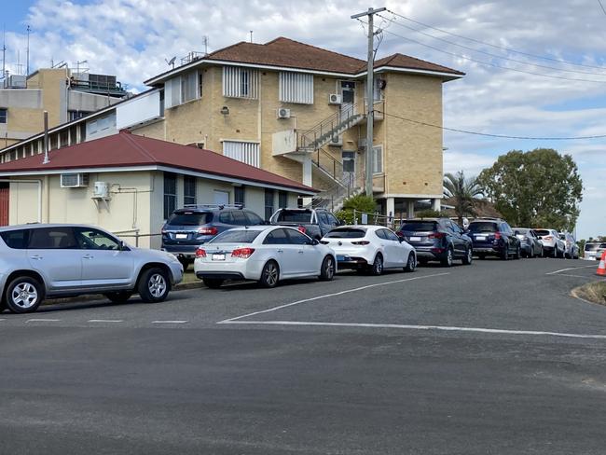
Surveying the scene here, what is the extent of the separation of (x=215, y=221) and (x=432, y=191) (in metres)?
26.1

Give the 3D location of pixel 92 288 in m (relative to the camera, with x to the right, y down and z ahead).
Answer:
(-4.12, 1.20, 15.88)

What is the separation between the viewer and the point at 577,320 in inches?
541

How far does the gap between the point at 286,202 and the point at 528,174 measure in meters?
40.3

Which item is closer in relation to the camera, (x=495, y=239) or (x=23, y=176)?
(x=23, y=176)

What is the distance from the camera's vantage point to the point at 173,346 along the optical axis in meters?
10.9

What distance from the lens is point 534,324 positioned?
42.8ft

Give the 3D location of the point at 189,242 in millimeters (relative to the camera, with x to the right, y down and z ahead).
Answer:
(-3186, 433, 22781)

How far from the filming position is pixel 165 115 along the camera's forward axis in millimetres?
46125

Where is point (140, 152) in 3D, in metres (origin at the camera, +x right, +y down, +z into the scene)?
(-5.46, -2.52, 27.17)

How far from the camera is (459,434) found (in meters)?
6.45

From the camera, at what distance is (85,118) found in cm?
5466

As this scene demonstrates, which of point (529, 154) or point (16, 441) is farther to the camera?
point (529, 154)

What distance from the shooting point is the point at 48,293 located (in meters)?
15.4

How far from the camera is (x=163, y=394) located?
7.86 m

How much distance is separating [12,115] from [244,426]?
68.3 metres

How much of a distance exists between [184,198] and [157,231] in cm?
197

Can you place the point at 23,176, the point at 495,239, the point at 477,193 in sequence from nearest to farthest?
the point at 23,176
the point at 495,239
the point at 477,193

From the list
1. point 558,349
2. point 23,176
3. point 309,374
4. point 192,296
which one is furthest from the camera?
point 23,176

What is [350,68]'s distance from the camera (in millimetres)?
46781

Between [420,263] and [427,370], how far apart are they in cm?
2212

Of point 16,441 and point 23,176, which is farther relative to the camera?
point 23,176

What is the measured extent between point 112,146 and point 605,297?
17.5 meters
